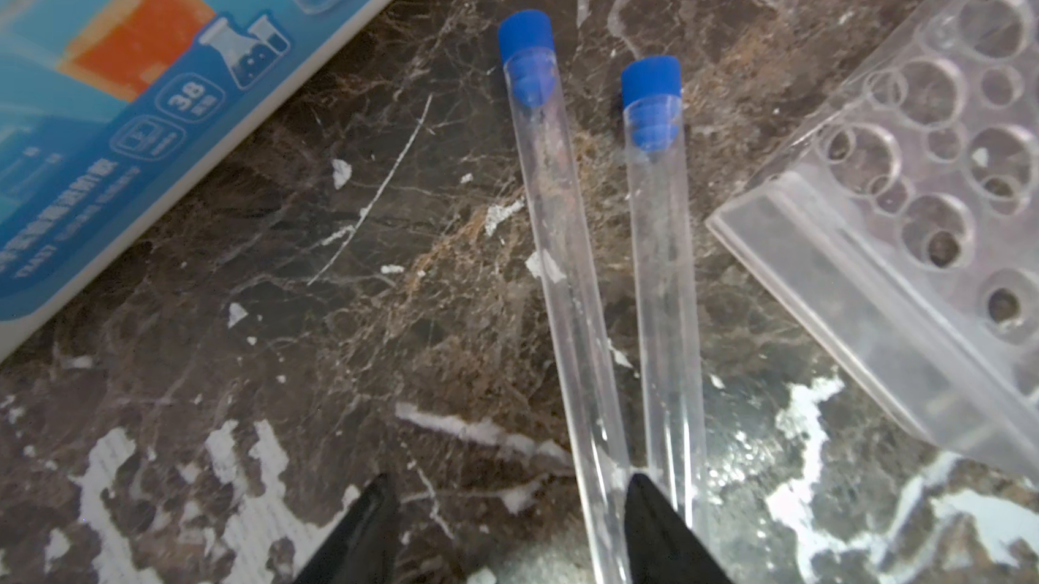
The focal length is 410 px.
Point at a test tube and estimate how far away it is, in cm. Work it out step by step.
Position in the image: (525, 31)
Endpoints: (549, 323), (602, 314)
Apparent size = √((602 - 549)² + (323 - 314)²) = 54 px
Real size ≈ 1.5 cm
Depth = focal length × real size / apparent size = 410 × 1.5 / 54 = 11.4 cm
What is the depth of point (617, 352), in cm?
11.7
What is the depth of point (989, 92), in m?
0.084
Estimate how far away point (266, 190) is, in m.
0.129
